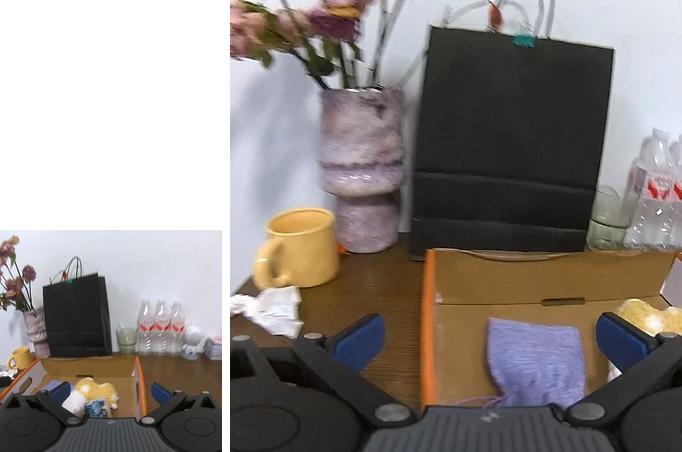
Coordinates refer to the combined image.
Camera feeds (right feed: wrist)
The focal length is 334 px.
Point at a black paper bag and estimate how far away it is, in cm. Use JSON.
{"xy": [511, 141], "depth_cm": 42.6}
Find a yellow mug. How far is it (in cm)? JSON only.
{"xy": [299, 247], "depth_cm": 35.1}
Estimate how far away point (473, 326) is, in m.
0.348
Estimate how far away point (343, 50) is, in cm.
34.1
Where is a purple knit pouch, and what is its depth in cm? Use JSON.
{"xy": [535, 363], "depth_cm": 27.4}
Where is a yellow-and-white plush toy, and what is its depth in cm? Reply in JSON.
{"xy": [660, 317], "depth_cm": 28.9}
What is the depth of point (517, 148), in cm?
43.0
